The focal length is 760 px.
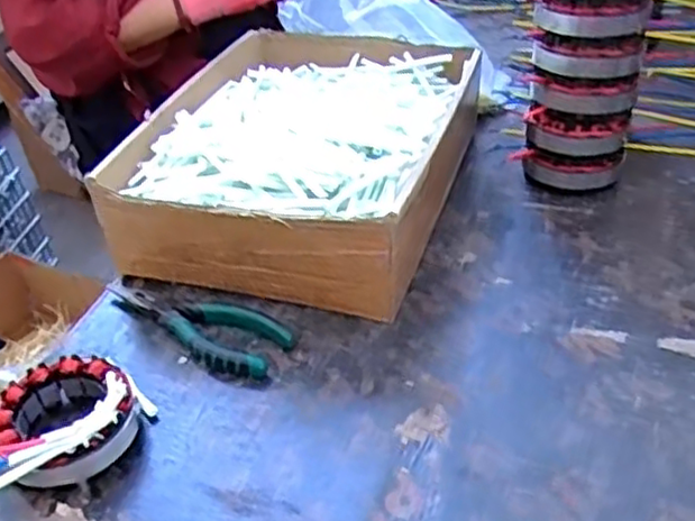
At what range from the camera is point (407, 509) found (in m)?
0.422

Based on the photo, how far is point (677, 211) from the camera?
64.2 centimetres

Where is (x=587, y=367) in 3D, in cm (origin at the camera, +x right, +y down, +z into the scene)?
(15.7, 7.0, 50.2)

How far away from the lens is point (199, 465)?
0.451 m

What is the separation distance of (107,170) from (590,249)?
1.249ft

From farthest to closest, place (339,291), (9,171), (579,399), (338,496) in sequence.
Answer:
1. (9,171)
2. (339,291)
3. (579,399)
4. (338,496)

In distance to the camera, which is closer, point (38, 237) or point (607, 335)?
point (607, 335)

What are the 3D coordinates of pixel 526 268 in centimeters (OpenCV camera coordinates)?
(13.7, 0.6, 58.8)

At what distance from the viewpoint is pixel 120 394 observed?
455 mm

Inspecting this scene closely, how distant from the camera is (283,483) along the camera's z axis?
43.9 centimetres

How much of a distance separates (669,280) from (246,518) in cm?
35.6

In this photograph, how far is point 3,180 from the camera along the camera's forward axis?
4.098 ft

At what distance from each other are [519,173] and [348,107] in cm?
17.1

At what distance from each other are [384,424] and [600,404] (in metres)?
0.134

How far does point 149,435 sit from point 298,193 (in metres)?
0.192

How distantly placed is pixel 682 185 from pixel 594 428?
0.307m

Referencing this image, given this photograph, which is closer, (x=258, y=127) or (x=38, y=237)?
(x=258, y=127)

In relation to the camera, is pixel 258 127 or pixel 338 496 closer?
pixel 338 496

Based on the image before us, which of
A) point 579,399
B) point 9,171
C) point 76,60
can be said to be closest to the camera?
point 579,399

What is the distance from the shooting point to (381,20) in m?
0.751

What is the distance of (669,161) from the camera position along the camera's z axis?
0.706m

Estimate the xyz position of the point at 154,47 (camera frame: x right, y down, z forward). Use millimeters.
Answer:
(-240, -264, 934)

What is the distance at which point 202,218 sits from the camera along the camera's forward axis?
520mm
